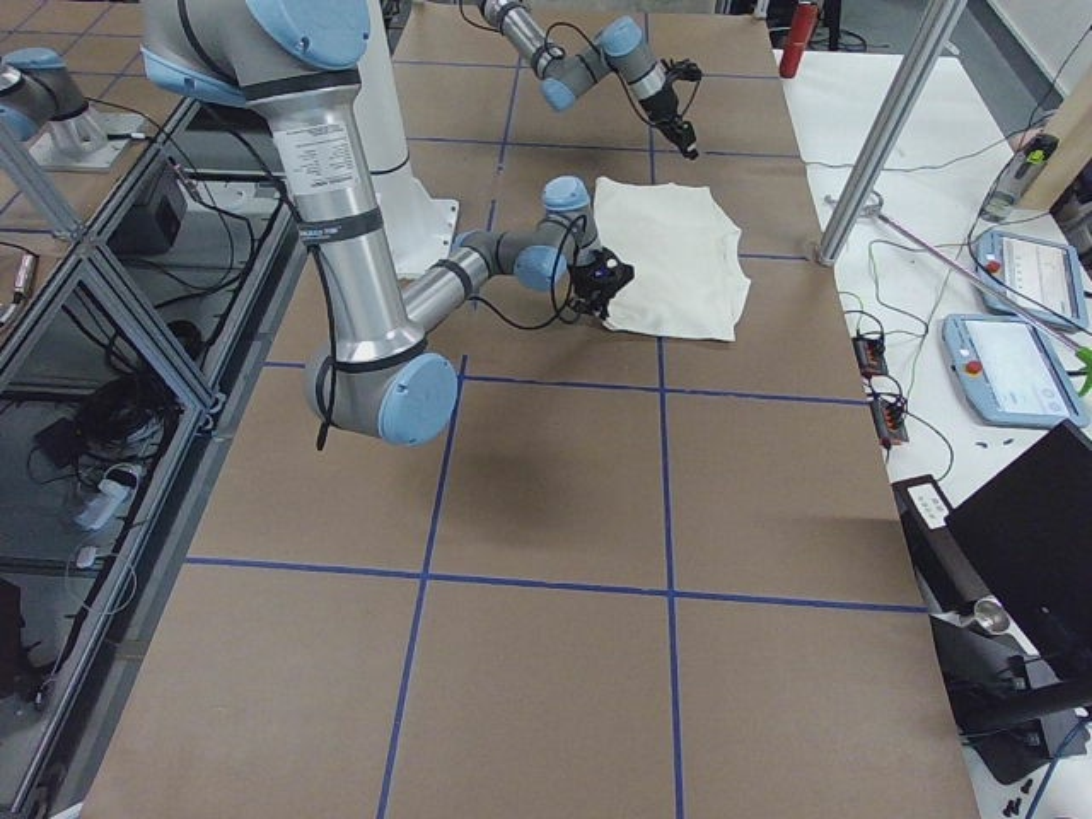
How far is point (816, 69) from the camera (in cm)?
216.6
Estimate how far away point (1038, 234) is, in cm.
168.0
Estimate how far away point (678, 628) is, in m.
0.980
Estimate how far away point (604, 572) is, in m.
1.031
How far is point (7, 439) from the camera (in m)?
2.050
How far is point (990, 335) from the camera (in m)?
1.448
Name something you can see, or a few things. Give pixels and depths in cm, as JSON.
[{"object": "cream long-sleeve cat shirt", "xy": [683, 253], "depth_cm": 146.2}, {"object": "aluminium frame post", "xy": [934, 31], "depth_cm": 101.7}, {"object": "red cylinder bottle", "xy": [802, 28], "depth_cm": 198.5}, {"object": "aluminium frame equipment rack", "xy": [135, 343], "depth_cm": 181.8}]
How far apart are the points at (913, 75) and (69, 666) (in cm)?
230.7
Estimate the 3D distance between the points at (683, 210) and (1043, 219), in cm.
102.2
